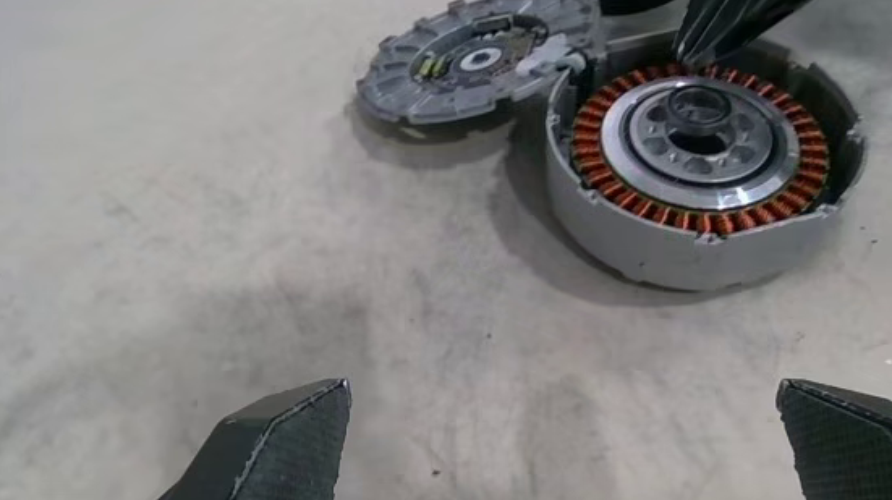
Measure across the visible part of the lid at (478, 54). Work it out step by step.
Actual size ≈ 9.1 cm
Opposite edges: (361, 100), (598, 8)
Size in the image = √((598 − 361)² + (100 − 8)²) = 254 px
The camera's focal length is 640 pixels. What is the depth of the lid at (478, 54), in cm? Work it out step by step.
Depth = focal length × actual size ÷ size in the image = 640 × 9.1 ÷ 254 = 22.9 cm
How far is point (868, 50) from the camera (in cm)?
25.1
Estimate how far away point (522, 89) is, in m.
0.204
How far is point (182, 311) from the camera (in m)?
0.199
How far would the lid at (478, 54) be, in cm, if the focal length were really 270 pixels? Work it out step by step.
Depth = focal length × actual size ÷ size in the image = 270 × 9.1 ÷ 254 = 9.7 cm
